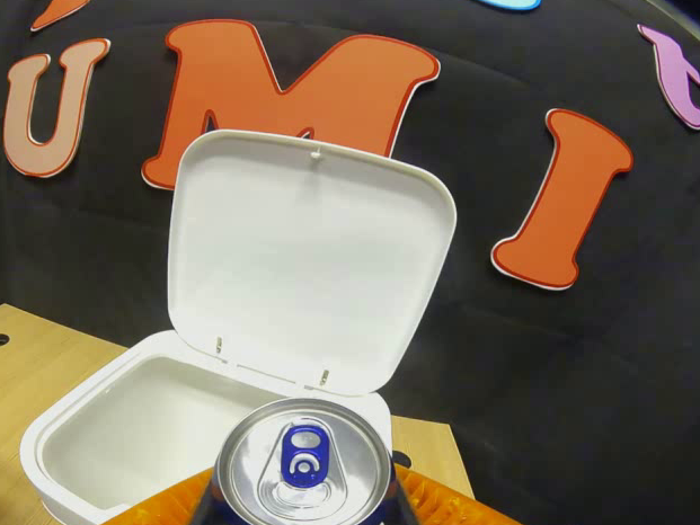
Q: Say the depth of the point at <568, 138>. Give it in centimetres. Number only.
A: 40.7
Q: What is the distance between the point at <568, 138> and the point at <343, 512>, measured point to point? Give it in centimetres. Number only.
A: 53.1
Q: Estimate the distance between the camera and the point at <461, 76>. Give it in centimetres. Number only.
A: 39.2
